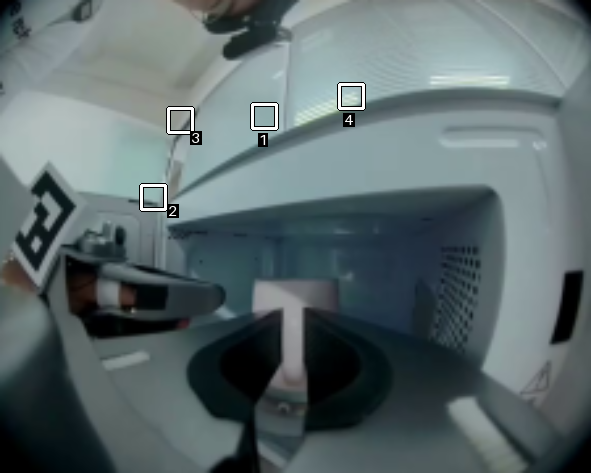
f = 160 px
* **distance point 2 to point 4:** 272.0 cm
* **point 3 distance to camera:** 182.2 cm
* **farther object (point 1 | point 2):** point 2
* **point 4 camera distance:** 39.1 cm
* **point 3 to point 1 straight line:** 245.7 cm
